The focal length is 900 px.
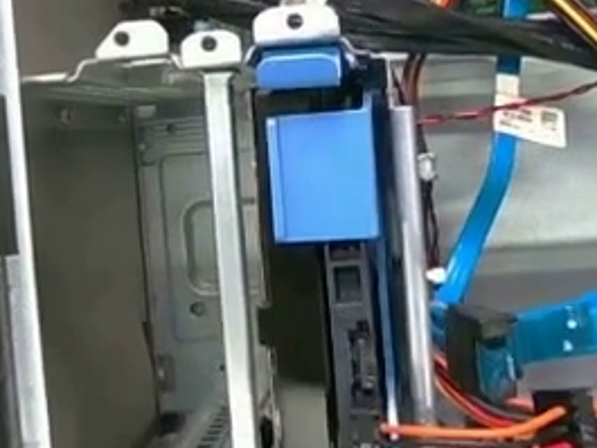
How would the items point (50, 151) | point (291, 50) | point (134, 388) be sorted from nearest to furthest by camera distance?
1. point (291, 50)
2. point (50, 151)
3. point (134, 388)

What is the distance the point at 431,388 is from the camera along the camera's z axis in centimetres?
19.6

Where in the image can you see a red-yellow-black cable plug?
(512,424)

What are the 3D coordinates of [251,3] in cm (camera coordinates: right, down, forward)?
(-1.4, -6.5, 26.0)

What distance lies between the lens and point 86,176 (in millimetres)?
280

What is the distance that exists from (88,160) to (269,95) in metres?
0.119

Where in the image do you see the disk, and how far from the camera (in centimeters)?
(327,167), 18.2 centimeters

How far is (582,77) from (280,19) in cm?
12.9

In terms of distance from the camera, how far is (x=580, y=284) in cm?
33.5

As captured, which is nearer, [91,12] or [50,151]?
[50,151]

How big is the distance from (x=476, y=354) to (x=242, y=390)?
58 mm

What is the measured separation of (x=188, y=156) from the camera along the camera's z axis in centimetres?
34.2

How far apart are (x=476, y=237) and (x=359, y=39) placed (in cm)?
6.9

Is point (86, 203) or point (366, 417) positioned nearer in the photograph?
point (366, 417)

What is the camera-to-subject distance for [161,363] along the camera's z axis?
0.349 metres

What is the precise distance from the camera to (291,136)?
0.596 ft

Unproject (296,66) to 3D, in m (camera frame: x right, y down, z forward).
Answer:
(0.000, -0.031, 0.176)

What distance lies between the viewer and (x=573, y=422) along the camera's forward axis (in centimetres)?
19.3

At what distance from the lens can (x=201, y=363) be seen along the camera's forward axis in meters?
0.349
